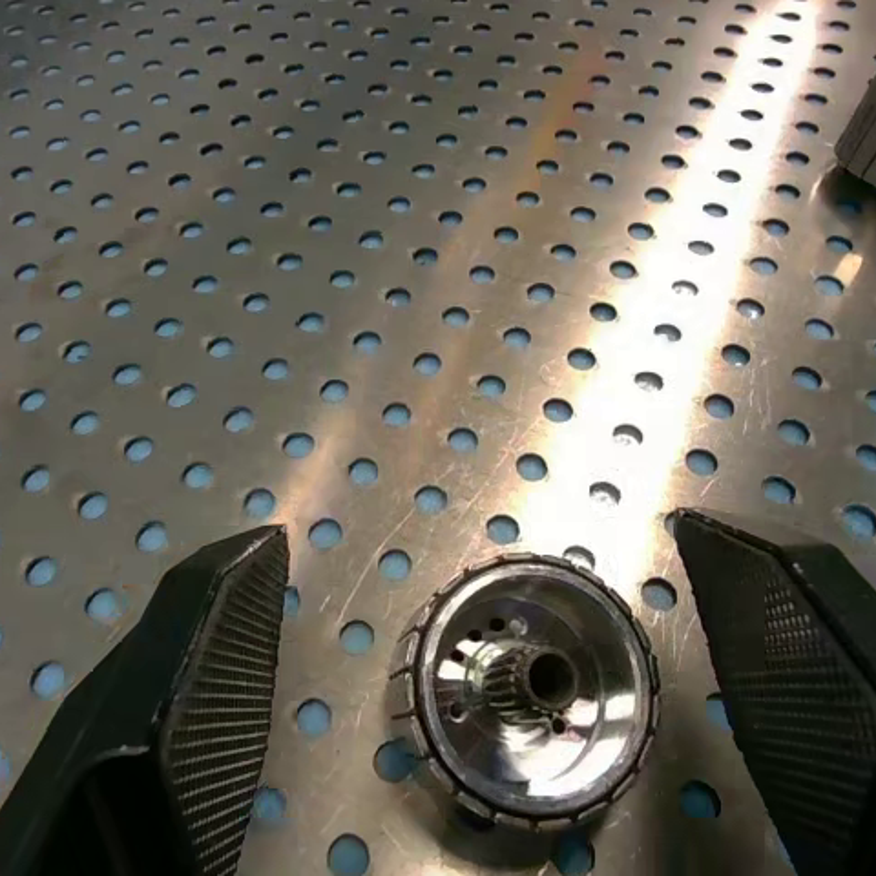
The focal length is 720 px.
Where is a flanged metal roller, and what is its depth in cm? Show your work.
Location: (524, 692)
Edges: (451, 583), (614, 798)
Apparent size = sqrt((614 - 451)^2 + (798 - 583)^2) = 270 px
Physical size: about 3.7 cm
Distance = focal length * physical size / apparent size = 720 * 3.7 / 270 = 9.9 cm
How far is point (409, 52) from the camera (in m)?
0.225
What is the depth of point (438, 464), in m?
0.141
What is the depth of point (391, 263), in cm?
17.3
